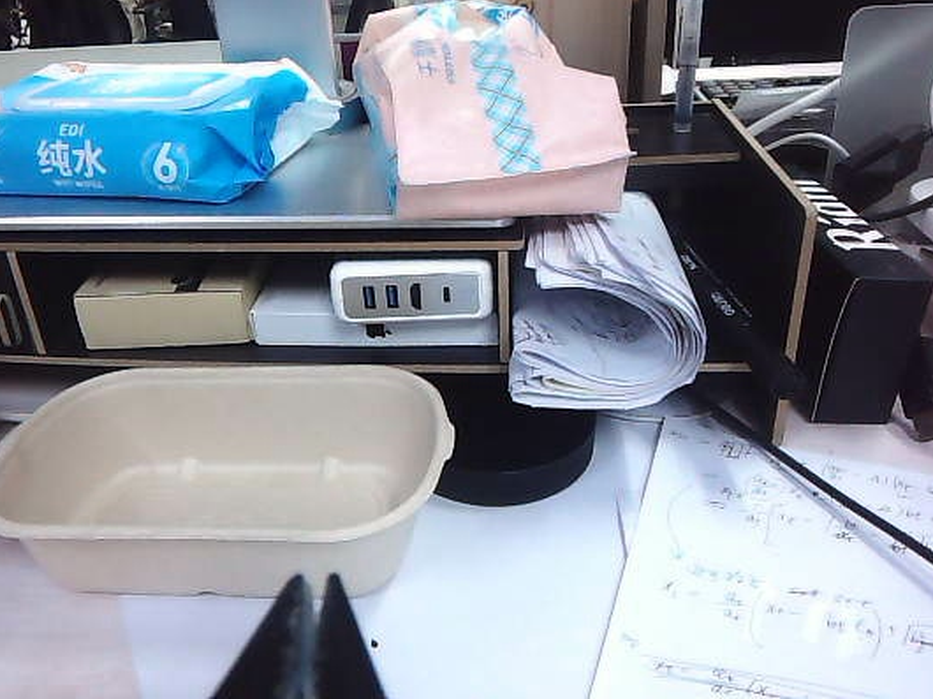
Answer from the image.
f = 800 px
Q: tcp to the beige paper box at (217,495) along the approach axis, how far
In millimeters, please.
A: 203 millimetres
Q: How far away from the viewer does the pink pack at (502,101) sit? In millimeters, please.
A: 350 millimetres
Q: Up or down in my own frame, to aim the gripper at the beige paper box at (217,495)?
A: down
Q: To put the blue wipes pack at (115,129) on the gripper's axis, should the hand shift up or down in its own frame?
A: down
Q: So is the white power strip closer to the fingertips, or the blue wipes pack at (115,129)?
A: the white power strip
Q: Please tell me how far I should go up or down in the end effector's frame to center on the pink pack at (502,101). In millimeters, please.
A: 37 millimetres down
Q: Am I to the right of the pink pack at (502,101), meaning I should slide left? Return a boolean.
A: false
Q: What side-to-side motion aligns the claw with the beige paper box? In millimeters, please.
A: 79 millimetres to the left
